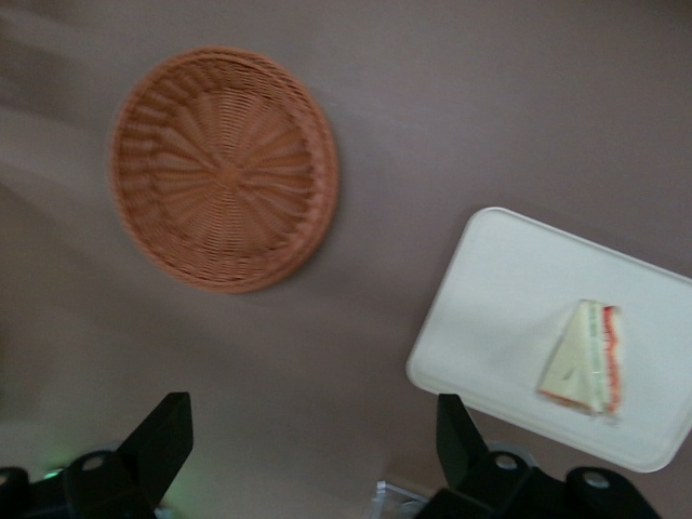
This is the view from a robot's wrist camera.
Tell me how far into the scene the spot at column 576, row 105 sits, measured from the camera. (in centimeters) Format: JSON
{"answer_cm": 50.2}
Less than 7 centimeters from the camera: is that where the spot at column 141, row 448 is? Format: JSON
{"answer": false}
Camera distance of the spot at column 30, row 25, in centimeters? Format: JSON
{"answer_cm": 55.3}
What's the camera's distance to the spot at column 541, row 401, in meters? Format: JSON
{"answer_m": 0.572}
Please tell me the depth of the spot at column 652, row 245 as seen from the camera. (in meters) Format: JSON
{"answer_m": 0.522}
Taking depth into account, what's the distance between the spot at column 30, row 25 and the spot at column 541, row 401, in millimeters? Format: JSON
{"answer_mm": 849}
